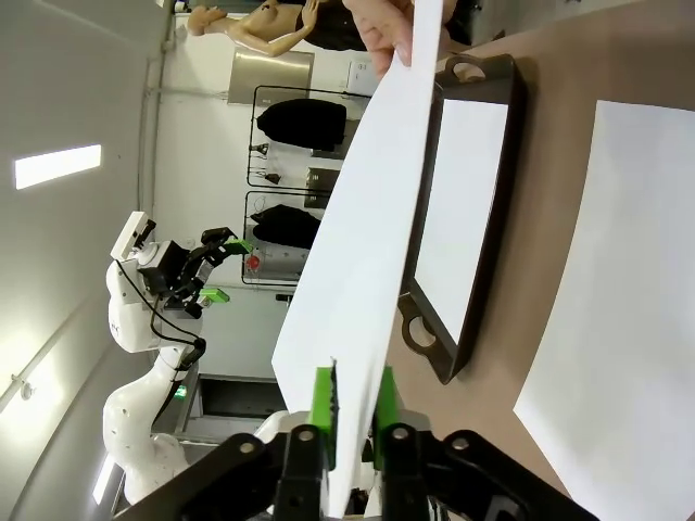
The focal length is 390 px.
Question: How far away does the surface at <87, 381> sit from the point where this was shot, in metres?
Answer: 2.70 m

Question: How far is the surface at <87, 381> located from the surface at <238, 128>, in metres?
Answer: 2.85 m

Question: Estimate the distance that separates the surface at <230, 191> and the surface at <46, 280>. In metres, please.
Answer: 2.25 m

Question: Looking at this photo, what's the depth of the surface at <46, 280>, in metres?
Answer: 2.15 m

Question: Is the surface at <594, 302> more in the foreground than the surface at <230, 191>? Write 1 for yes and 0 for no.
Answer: 1

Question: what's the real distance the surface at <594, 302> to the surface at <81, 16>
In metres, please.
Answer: 3.27 m

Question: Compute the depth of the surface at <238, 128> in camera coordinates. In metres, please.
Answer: 3.80 m

